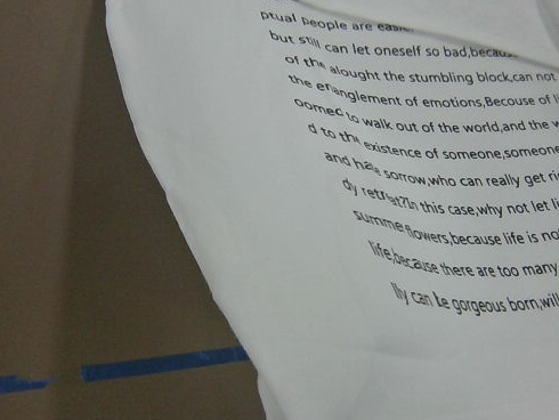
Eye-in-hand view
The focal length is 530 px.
In this image, the depth of the point at x=58, y=382 is roughly 12.9in.
A string stretched from the point at x=58, y=382 to the point at x=54, y=299 would measure 2.0in.
Taking depth into account, the point at x=80, y=317 and the point at x=104, y=271 are 1.3in apart.
